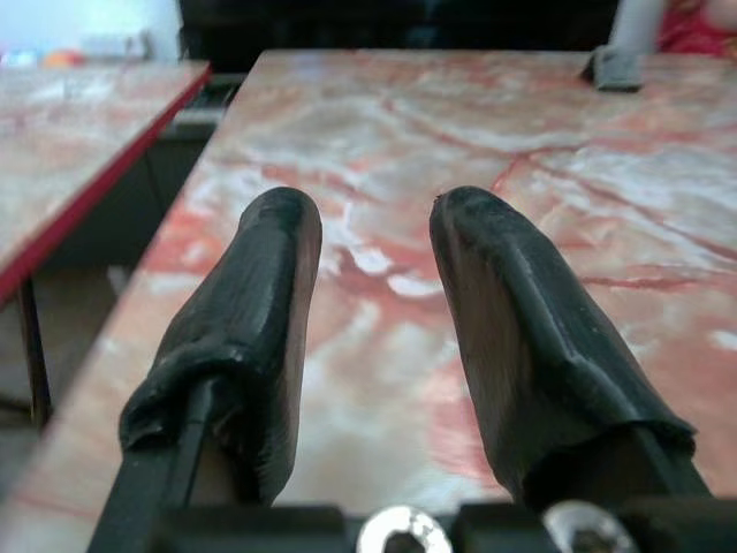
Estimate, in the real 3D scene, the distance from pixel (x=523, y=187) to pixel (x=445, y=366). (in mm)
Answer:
223 millimetres.
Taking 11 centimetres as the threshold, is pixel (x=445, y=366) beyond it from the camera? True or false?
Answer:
True.
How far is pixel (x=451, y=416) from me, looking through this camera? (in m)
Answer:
0.203 metres.
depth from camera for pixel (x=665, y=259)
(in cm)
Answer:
30.3 centimetres.
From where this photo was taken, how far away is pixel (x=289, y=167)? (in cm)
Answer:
42.5 centimetres.
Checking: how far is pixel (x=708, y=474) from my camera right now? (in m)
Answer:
0.182 metres.
